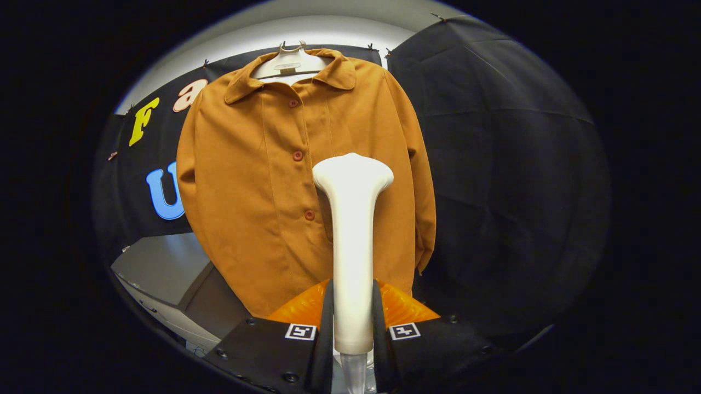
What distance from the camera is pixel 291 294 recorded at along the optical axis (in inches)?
10.15

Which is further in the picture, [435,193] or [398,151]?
[435,193]

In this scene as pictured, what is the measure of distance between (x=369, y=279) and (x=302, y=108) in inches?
11.18

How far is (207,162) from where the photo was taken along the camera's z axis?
22.0 cm

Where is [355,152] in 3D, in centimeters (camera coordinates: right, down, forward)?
(0.2, -9.5, 27.6)

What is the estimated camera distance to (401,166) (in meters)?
0.301

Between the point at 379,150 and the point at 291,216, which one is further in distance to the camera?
the point at 379,150

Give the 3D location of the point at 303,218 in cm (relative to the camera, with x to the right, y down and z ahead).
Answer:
(-7.5, 2.3, 25.9)

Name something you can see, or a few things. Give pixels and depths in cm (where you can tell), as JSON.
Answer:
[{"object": "pale hanger", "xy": [288, 62]}, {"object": "grey cabinet", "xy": [164, 268]}, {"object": "shirt", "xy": [257, 186], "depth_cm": 24.6}, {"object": "white steamer", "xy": [352, 230], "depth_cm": 13.6}]

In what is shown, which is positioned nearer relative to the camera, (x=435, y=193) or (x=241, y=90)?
(x=241, y=90)

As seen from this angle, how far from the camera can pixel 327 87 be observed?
0.798ft

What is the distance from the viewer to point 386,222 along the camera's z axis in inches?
12.21

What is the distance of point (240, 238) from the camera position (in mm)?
241

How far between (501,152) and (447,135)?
27.0 cm

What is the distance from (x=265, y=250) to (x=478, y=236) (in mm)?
666

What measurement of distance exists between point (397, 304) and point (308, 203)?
202 mm

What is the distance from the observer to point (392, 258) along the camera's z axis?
32.4 cm

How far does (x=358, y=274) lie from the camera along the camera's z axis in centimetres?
12.0
